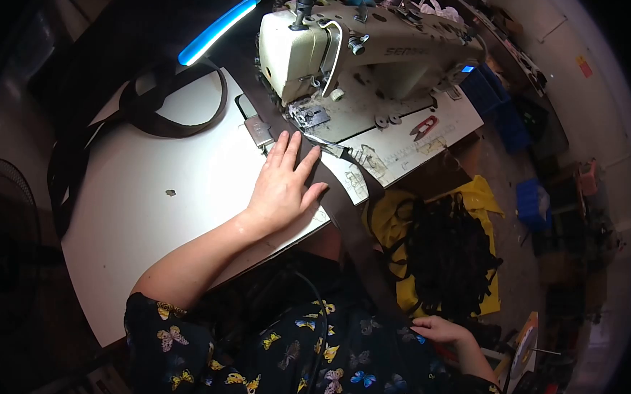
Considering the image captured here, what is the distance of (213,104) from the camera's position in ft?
1.291

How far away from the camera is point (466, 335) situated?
32.1cm

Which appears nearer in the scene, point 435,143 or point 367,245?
point 367,245

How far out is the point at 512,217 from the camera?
1562 millimetres

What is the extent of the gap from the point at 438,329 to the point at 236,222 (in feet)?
1.461

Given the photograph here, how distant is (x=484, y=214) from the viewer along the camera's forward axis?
1.373m

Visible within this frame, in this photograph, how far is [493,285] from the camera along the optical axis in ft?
4.241

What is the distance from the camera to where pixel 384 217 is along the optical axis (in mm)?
1179

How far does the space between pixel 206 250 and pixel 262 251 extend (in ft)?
0.318

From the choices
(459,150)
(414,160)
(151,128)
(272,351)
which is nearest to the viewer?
(272,351)

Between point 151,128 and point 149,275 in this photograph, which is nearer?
point 149,275

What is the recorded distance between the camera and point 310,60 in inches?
8.76

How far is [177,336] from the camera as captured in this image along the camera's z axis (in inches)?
7.07

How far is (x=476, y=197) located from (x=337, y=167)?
161.3 cm

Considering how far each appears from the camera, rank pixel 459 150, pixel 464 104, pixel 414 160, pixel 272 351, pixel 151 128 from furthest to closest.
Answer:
pixel 459 150 > pixel 464 104 > pixel 414 160 > pixel 151 128 > pixel 272 351

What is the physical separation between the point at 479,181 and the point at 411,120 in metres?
1.534

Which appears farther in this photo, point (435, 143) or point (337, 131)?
point (435, 143)

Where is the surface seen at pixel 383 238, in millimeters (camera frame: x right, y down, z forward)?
(364, 219, 1149)

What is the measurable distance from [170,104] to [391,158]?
0.468 metres

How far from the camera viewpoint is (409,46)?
0.266 meters

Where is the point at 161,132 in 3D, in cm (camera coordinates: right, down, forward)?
(-26.6, -11.9, 30.8)

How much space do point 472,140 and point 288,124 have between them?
3.409 ft

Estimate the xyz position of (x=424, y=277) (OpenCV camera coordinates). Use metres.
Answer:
(0.637, 0.459, 1.121)
